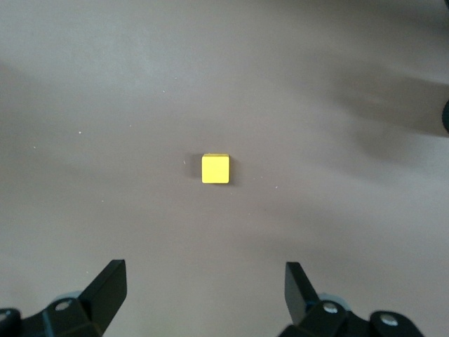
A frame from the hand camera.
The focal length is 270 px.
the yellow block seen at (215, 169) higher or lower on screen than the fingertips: higher
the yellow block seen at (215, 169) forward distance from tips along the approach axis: 341 millimetres
